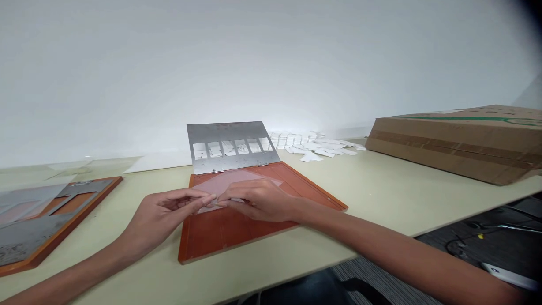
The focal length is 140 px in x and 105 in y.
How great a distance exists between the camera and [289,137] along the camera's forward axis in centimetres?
67.8

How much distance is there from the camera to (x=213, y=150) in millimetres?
621

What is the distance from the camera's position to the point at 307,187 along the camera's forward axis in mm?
356

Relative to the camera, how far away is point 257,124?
55.0cm

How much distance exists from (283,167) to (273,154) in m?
0.074

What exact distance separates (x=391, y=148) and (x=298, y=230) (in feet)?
1.998

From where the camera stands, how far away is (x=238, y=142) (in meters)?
0.635

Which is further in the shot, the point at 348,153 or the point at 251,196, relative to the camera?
the point at 348,153

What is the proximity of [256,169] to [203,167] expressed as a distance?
16.0 centimetres

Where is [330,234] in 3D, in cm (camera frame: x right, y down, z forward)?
(8.5, 15.8, 20.9)

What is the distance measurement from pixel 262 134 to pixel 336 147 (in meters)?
0.375

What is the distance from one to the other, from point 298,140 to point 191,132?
48.0cm

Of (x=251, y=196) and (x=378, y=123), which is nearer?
(x=251, y=196)

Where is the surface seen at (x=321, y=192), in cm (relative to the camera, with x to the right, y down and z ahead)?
(11.7, 12.5, 34.0)

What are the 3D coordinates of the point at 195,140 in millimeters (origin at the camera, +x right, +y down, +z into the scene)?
(-255, -54, 443)

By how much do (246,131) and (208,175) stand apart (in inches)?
9.77

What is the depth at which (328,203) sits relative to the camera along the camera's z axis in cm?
30.2

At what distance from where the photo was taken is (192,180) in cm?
36.1

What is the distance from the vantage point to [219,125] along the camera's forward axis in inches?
19.48

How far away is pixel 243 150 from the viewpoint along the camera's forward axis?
58.3 centimetres
